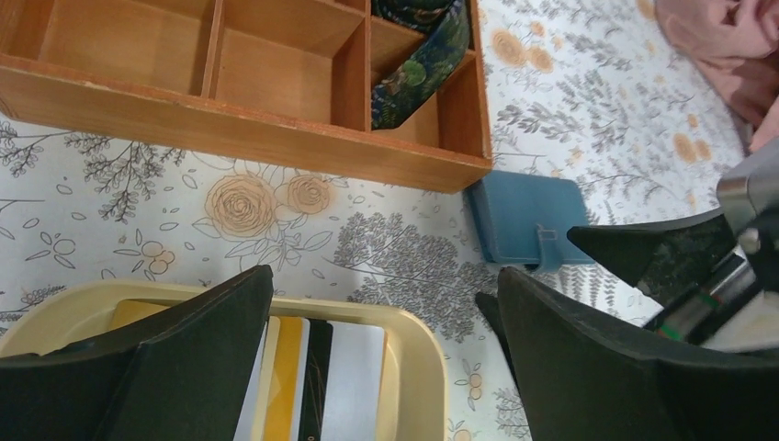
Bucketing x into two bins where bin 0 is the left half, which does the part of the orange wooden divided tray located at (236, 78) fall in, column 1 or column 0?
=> column 0
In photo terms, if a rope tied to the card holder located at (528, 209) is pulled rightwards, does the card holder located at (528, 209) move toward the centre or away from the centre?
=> away from the centre
